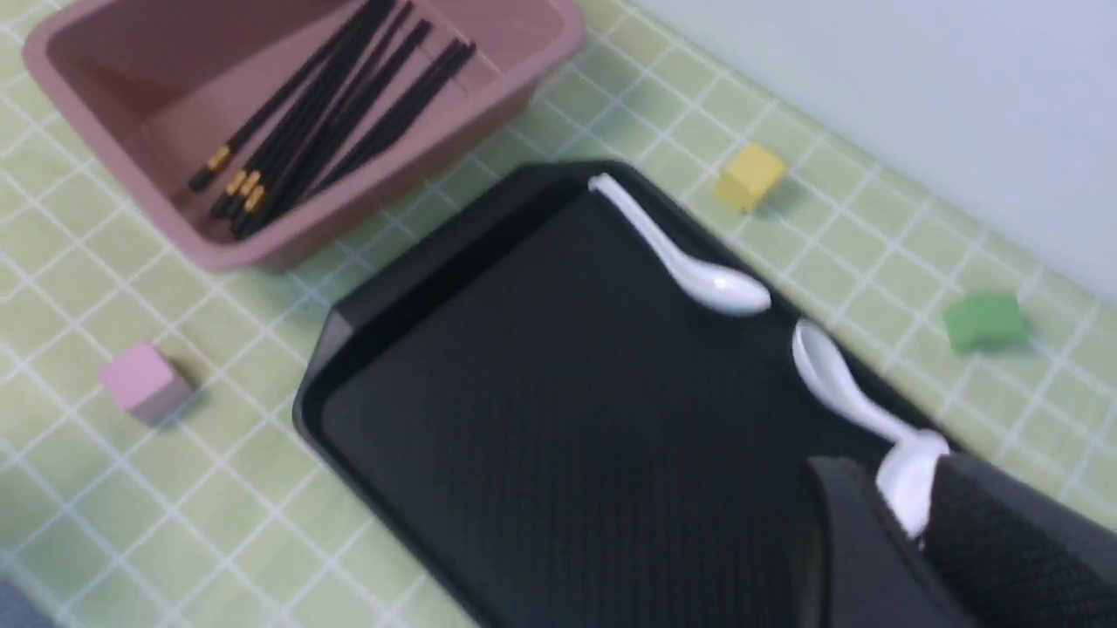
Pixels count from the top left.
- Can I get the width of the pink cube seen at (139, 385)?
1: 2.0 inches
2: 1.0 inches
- 1
